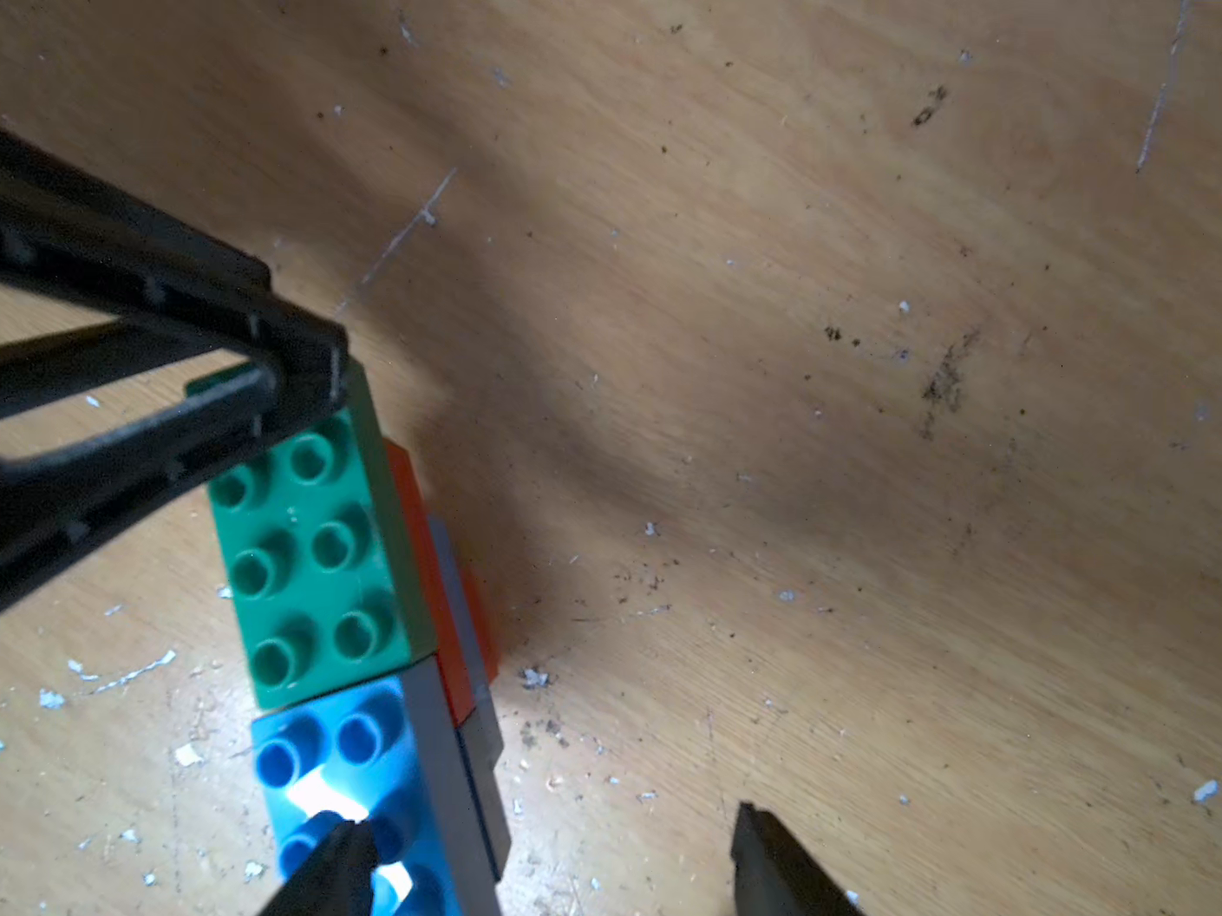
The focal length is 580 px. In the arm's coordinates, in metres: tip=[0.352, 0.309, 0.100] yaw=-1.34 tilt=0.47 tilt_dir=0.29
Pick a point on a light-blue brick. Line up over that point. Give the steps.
Light-blue brick: pixel (325, 750)
Where the gripper would land: (545, 692)
Offset right in the picture ≈ -0.040 m
Offset up in the picture ≈ 0.009 m (as if seen from straight overhead; perspective puts the point's pixel below the landing spot)
Picture right, in the arm's axes = (cos(yaw), sin(yaw)) = (cos(-1.34), sin(-1.34)) = (0.229, -0.973)
Picture up, in the arm's axes = (-sin(yaw), cos(yaw)) = (0.973, 0.229)
Move = offset right × picture right + offset up × picture up = -0.040 × (0.229, -0.973) + 0.009 × (0.973, 0.229) = (0.000, 0.041) m
Target = tip + move = (0.352, 0.309) + (0.000, 0.041) = (0.352, 0.350) m
Length of the move = √(0.000² + 0.041²) = 0.041 m
Lined up before moving (within 0.02 m)? 0.041 ≥ 0.02, so no
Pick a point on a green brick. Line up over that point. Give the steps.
Green brick: pixel (316, 548)
Where the gripper would land: (545, 692)
Offset right in the picture ≈ -0.043 m
Offset up in the picture ≈ 0.045 m
Picture right, in the arm's axes = (cos(yaw), sin(yaw)) = (cos(-1.34), sin(-1.34)) = (0.229, -0.973)
Picture up, in the arm's axes = (-sin(yaw), cos(yaw)) = (0.973, 0.229)
Move = offset right × picture right + offset up × picture up = -0.043 × (0.229, -0.973) + 0.045 × (0.973, 0.229) = (0.034, 0.052) m
Target = tip + move = (0.352, 0.309) + (0.034, 0.052) = (0.386, 0.361) m
Length of the move = √(0.034² + 0.052²) = 0.062 m
Lined up before moving (within 0.02 m)? 0.062 ≥ 0.02, so no
